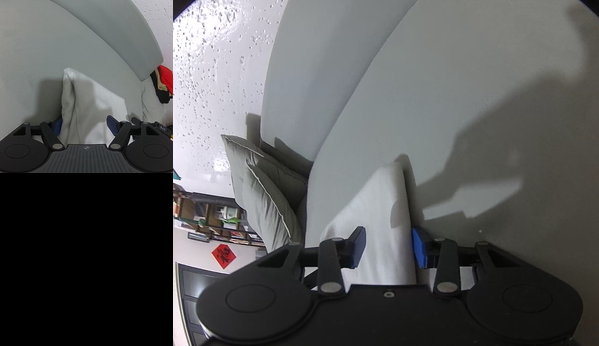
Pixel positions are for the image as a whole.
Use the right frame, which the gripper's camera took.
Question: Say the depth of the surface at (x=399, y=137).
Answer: It's roughly 19.9 centimeters from the lens.

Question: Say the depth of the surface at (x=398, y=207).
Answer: It's roughly 15.5 centimeters from the lens.

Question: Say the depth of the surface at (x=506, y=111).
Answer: It's roughly 9.7 centimeters from the lens.

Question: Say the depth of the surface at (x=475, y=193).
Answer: It's roughly 11.0 centimeters from the lens.

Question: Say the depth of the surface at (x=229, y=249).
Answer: It's roughly 214.6 centimeters from the lens.

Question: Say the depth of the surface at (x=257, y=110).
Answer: It's roughly 62.3 centimeters from the lens.

